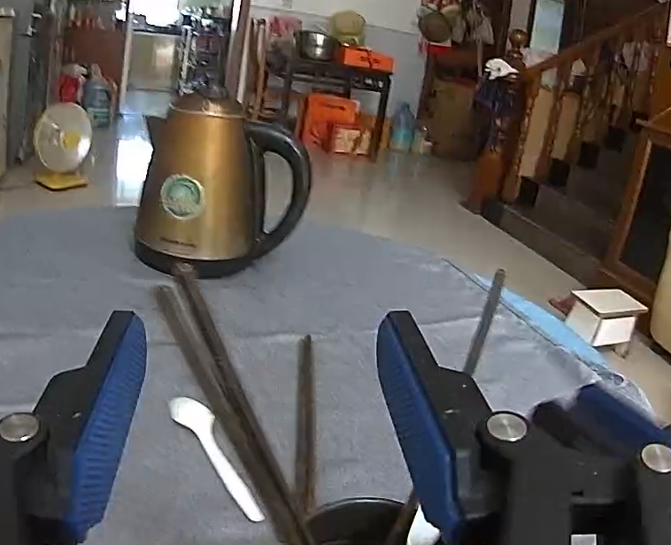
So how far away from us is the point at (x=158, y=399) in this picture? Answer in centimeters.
Its depth is about 42.7 cm.
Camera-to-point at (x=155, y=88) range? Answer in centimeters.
Approximately 469.2 cm.
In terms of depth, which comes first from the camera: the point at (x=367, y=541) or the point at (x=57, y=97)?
The nearer one is the point at (x=367, y=541).
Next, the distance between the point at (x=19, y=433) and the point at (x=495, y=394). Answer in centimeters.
Around 51.9 cm, point to point.
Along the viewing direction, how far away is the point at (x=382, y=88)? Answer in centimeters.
427.1 cm, roughly.
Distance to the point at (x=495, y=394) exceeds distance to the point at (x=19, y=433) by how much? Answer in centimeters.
Roughly 46.3 cm.
